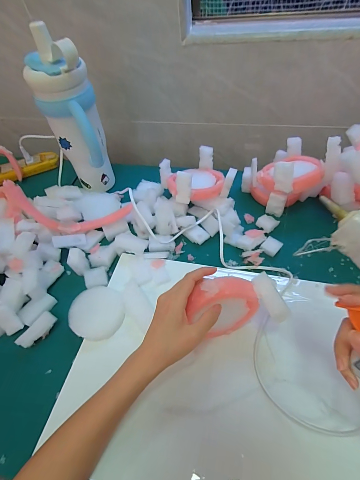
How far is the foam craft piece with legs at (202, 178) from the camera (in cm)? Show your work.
Edge pixels: (159, 172), (237, 172)
Physical size: about 15.2 cm
Size in pixels = 237 - 159 = 78 px
Focal length: about 260 px
Depth = focal length * physical size / size in pixels = 260 * 15.2 / 78 = 50.7 cm
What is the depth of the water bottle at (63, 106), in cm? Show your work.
Edge pixels: (31, 22), (109, 190)
Physical size: about 34.1 cm
Size in pixels = sqrt((109 - 31)^2 + (190 - 22)^2) = 185 px
Depth = focal length * physical size / size in pixels = 260 * 34.1 / 185 = 47.9 cm
